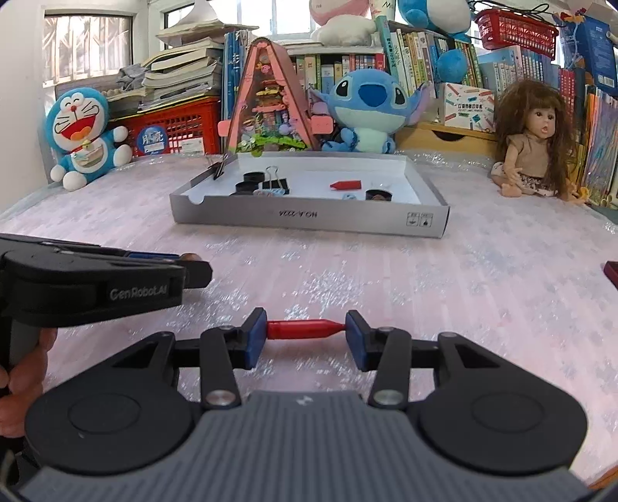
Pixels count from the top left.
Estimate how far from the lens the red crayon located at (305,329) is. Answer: 14.2 cm
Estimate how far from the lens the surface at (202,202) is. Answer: 29.2 cm
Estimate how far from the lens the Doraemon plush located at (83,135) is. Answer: 48.3 cm
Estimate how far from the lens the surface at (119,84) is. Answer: 57.5 cm
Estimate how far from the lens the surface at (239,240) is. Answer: 27.7 cm
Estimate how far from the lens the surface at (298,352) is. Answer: 16.2 cm
